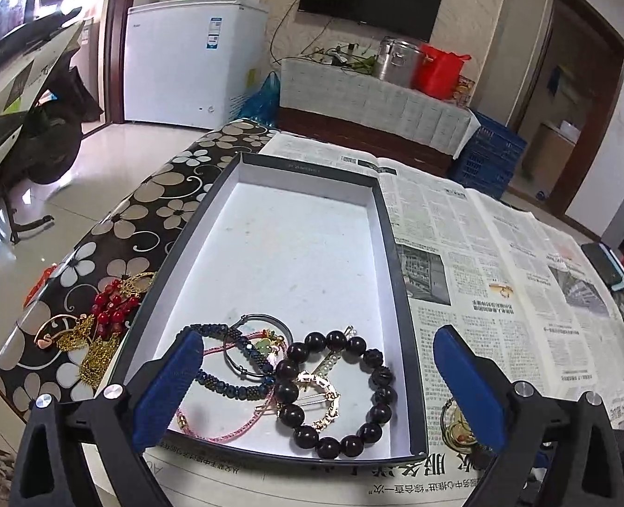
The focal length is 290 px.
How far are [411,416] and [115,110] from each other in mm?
2204

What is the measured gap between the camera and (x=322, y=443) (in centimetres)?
13.6

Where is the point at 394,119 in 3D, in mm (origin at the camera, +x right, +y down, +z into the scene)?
(482, -782, 1500)

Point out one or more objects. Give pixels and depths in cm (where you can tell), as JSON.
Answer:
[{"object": "black bead bracelet", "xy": [336, 389]}, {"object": "blue bead bracelet", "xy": [235, 391]}, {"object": "dark box", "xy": [392, 245], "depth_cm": 24.4}]

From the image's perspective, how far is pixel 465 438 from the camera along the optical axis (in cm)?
15.3

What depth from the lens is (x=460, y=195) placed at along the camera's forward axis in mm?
457

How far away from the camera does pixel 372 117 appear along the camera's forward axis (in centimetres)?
152.6

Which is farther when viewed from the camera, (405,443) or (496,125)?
(496,125)

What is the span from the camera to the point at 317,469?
13.3 cm

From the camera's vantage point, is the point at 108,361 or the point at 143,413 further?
the point at 108,361

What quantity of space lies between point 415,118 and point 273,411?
1695mm

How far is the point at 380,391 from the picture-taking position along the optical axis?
17.0 centimetres

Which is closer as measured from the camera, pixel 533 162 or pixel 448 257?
pixel 448 257

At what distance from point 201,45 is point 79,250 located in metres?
1.54

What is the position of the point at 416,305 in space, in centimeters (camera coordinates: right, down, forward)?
(9.6, 4.8, 25.0)

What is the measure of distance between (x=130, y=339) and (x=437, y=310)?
0.25 metres

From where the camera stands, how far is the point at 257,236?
271mm

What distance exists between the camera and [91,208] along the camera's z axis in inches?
35.58
